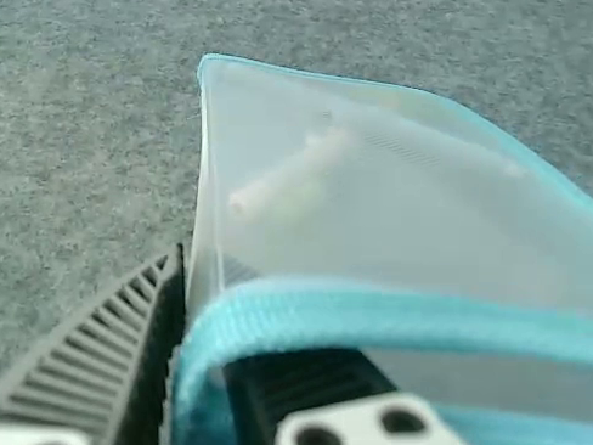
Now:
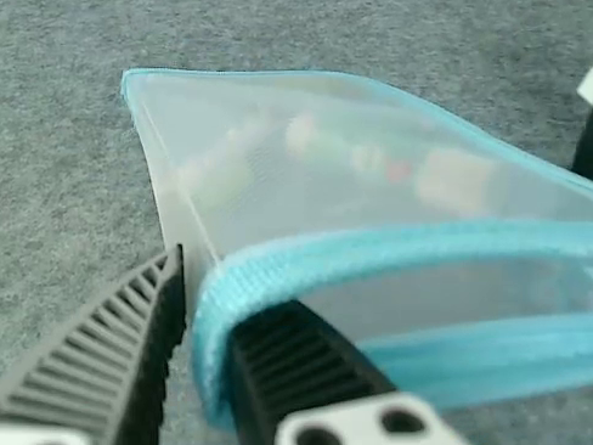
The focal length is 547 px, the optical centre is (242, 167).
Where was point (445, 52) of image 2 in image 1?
[529, 61]
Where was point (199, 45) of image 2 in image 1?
[276, 20]
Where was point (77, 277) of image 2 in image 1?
[137, 236]
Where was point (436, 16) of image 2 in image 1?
[523, 22]
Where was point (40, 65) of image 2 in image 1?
[115, 19]
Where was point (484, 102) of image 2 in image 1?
[565, 118]
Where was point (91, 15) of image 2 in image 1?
out of view
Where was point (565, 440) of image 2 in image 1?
out of view
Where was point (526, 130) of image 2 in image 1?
out of view
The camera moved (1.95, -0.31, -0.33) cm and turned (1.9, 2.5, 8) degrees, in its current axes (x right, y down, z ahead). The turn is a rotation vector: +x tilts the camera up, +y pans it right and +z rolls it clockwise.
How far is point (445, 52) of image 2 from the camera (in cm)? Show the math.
In image 1: (529, 61)
Lens distortion: small
Corrected for the turn = (529, 61) rotated by (-1.9, -2.5, -8) degrees = (482, 46)
Shift in x = 482 - 445 = 37 px
Pixels from centre = 482 - 242 = 240 px
Depth = (focal length * move right - pixels from centre * move ahead) / shift = (547 * 1.95 - 240 * (-0.33)) / 37 = (1066.65 - (-79.2)) / 37 = 1145.85 / 37 = 31.0 cm
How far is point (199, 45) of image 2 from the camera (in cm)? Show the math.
In image 1: (276, 20)
Lens distortion: small
Corrected for the turn = (276, 20) rotated by (-1.9, -2.5, -8) degrees = (233, 38)
Shift in x = 233 - 199 = 34 px
Pixels from centre = 233 - 242 = -9 px
Depth = (focal length * move right - pixels from centre * move ahead) / shift = (547 * 1.95 - (-9) * (-0.33)) / 34 = (1066.65 - 2.97) / 34 = 1063.68 / 34 = 31.3 cm
